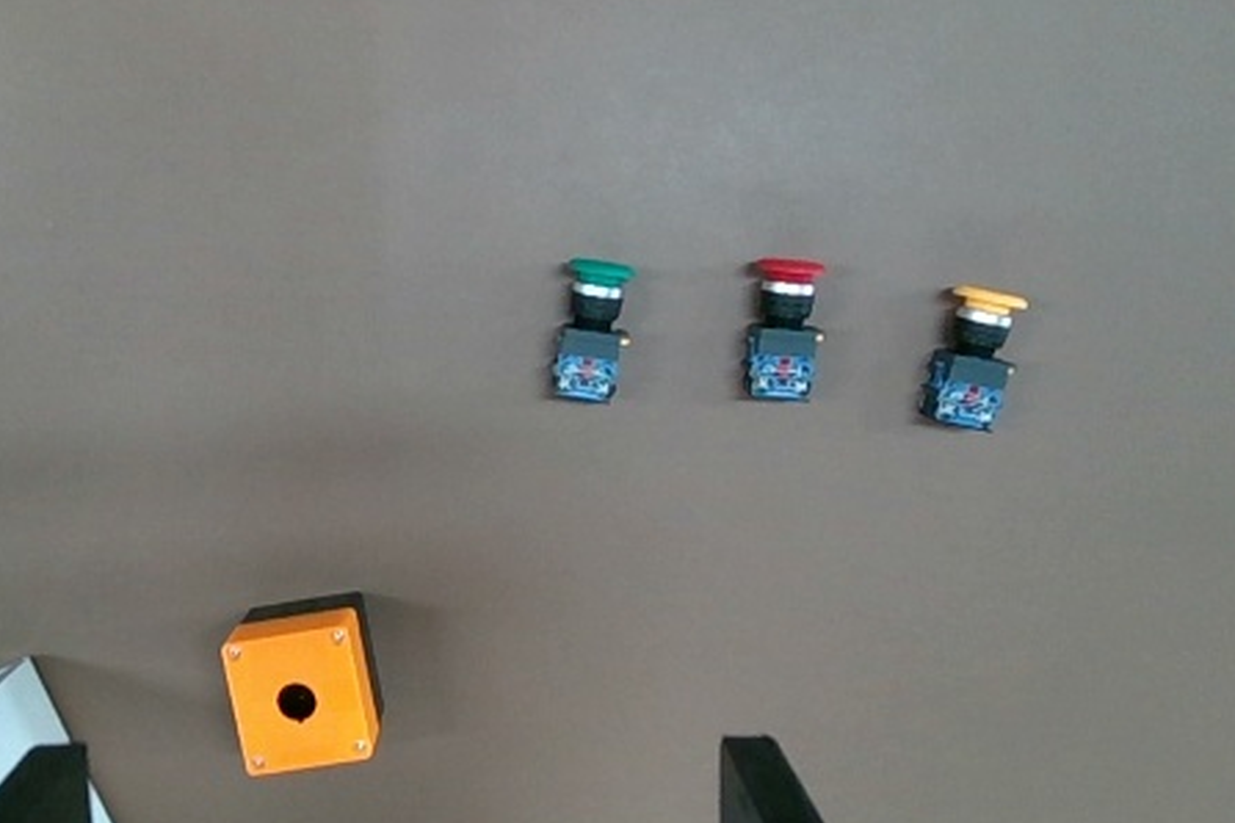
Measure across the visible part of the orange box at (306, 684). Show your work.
Real size: about 7.9 cm
Edges: (231, 697), (373, 673)
Size in pixels = sqrt((373 - 231)^2 + (697 - 673)^2) = 144 px
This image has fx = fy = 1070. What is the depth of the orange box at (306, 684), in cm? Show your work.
Depth = focal length * real size / size in pixels = 1070 * 7.9 / 144 = 58.7 cm
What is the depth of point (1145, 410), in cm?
61.9
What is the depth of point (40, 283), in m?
0.635
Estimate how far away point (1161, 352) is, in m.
0.615
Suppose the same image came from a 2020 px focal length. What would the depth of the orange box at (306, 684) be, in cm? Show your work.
Depth = focal length * real size / size in pixels = 2020 * 7.9 / 144 = 110.8 cm
